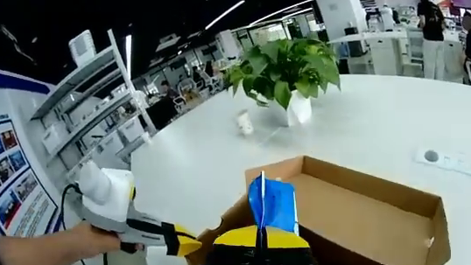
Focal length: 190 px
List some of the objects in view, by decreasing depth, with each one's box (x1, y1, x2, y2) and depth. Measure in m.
1. white office chair: [178, 78, 196, 97]; 5.544 m
2. white cup: [236, 109, 254, 136]; 0.683 m
3. green potted plant: [226, 38, 341, 125]; 0.513 m

